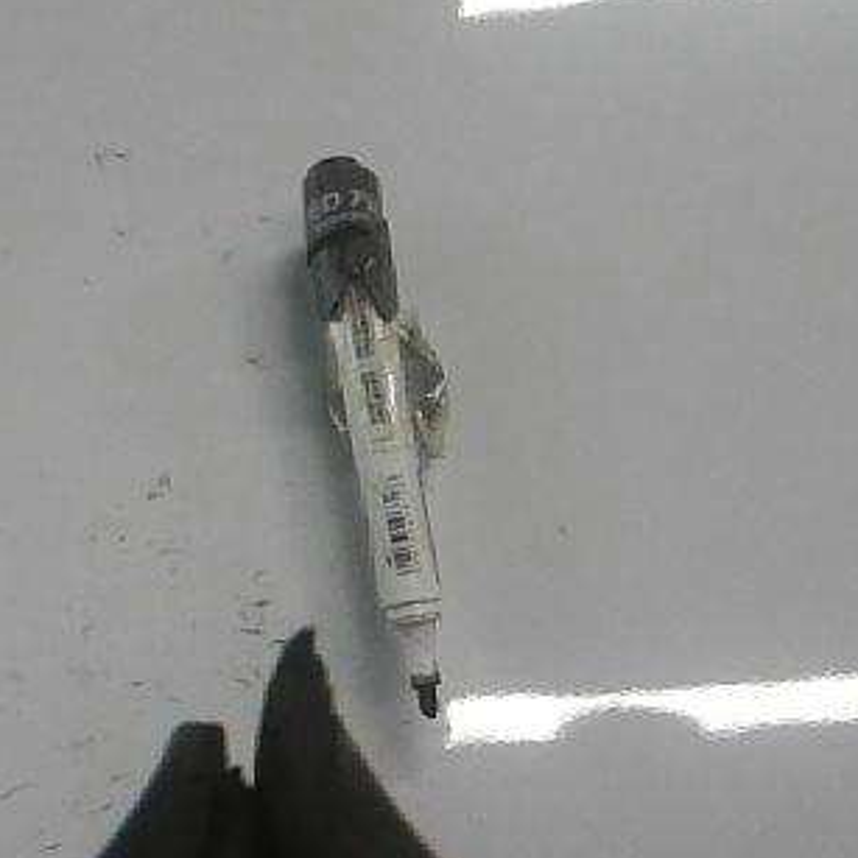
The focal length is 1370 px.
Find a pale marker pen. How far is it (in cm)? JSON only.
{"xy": [347, 230], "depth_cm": 32.7}
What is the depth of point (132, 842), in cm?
10.1
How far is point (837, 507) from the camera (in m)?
0.334
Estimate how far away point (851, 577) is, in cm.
33.1
